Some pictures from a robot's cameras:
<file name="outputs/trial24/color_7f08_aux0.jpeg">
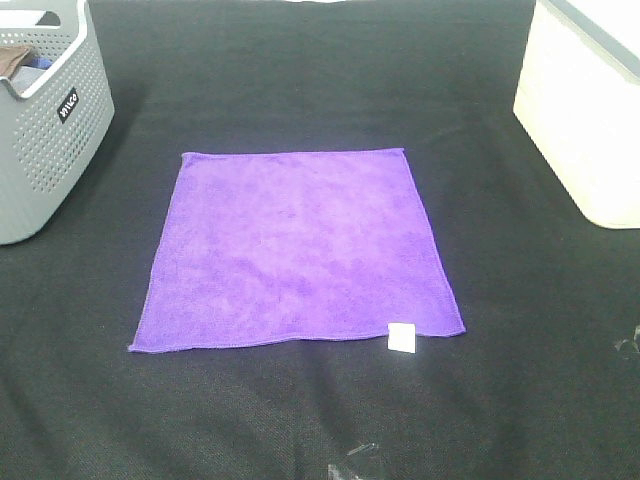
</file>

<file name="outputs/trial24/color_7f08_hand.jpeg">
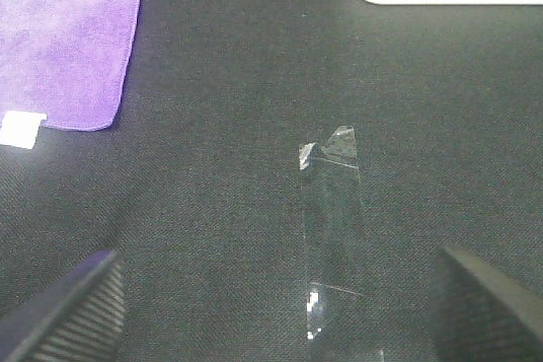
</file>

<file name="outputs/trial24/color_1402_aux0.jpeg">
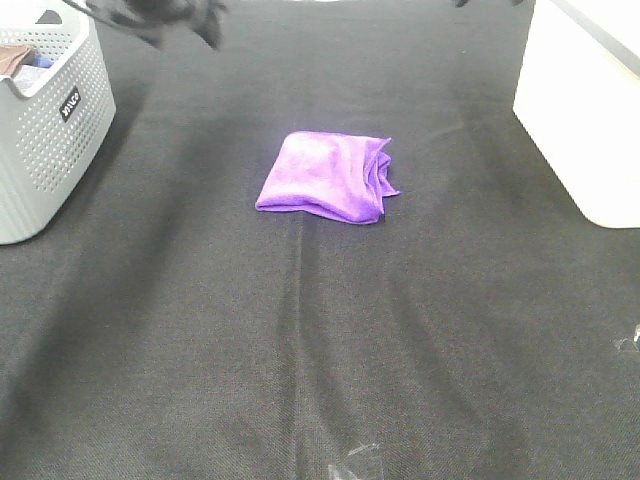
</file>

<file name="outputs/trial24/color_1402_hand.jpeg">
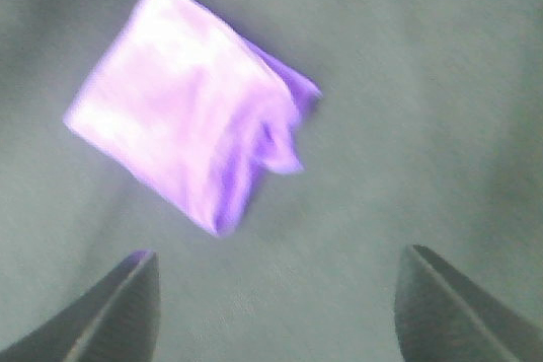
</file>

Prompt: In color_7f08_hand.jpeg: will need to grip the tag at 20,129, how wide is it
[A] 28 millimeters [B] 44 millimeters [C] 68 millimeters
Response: A

